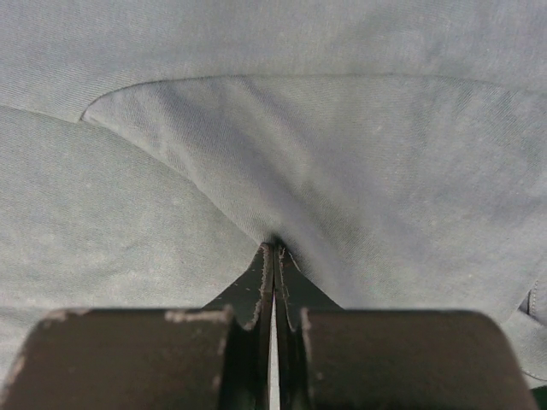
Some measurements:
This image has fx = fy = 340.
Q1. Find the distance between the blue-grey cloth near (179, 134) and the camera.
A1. 130 mm.

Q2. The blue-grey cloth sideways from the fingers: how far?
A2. 36 mm left.

